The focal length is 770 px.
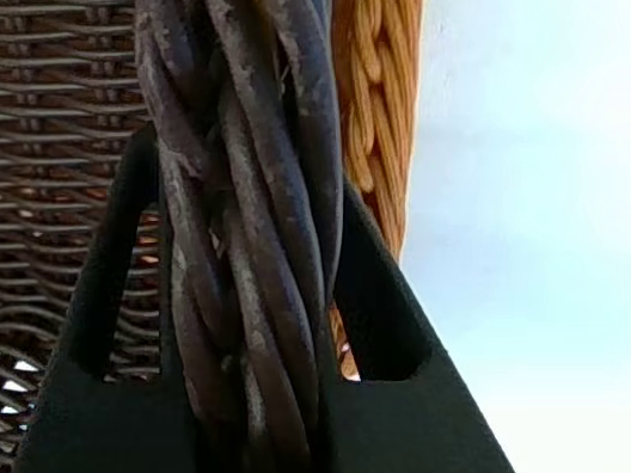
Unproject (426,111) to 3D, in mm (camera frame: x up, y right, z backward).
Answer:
(46, 39, -294)

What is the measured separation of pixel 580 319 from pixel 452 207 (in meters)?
0.062

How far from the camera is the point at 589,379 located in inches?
12.71

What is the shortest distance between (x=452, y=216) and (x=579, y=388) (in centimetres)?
8.2

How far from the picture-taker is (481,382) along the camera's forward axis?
0.332 m

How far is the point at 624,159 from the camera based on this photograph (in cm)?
29.0

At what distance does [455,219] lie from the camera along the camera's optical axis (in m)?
0.308

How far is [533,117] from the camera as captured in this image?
0.289 m

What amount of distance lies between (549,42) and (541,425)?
0.492ft

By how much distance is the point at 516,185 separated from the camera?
0.299 m

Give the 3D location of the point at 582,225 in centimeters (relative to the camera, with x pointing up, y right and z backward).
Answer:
(0.5, 9.2, -30.1)

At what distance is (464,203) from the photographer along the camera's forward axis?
305 mm

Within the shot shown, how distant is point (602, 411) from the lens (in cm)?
32.7

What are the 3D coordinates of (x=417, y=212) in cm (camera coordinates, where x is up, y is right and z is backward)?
(1.0, 3.7, -30.9)

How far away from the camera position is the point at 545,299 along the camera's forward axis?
0.314 metres
